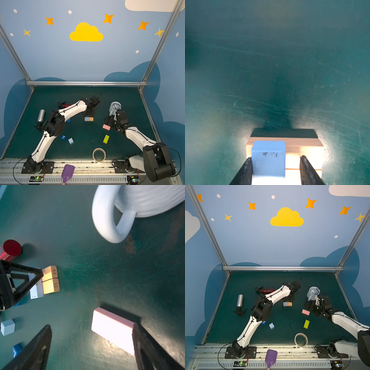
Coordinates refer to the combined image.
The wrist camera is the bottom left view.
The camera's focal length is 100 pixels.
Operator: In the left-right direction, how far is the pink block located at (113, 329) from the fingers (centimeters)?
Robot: 3.3 centimeters to the right
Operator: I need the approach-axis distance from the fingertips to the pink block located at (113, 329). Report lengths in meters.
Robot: approximately 0.025 meters
